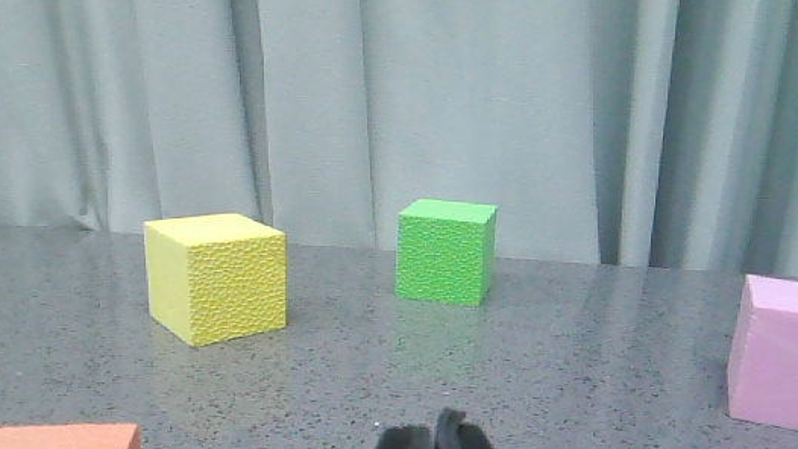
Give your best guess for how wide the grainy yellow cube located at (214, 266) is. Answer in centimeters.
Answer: 8.2 cm
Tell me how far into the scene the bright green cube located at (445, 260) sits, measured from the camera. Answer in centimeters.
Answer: 50.8 cm
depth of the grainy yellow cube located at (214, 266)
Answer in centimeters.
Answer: 41.4 cm
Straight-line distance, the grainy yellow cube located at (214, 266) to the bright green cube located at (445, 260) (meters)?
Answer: 0.161 m
